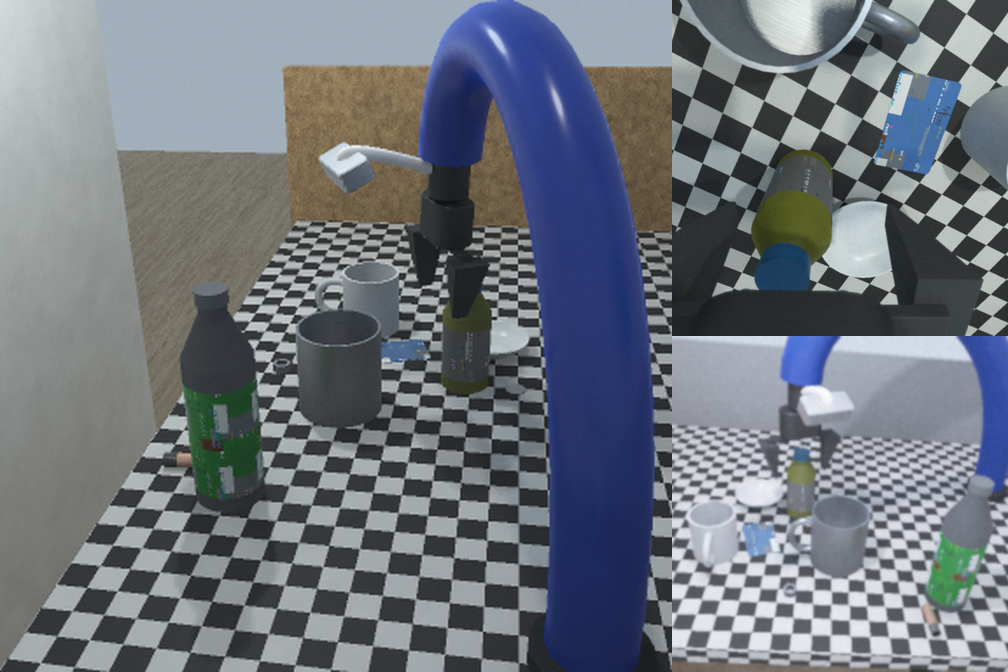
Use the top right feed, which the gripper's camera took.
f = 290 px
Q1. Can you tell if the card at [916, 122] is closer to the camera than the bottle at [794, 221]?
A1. No.

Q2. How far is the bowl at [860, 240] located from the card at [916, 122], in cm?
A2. 13.4 centimetres.

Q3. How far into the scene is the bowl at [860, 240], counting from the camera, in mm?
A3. 303 millimetres.

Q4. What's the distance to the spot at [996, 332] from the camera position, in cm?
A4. 37.3 centimetres.

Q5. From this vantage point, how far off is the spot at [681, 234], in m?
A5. 0.131 metres.

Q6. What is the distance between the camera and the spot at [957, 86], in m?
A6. 0.243 metres.

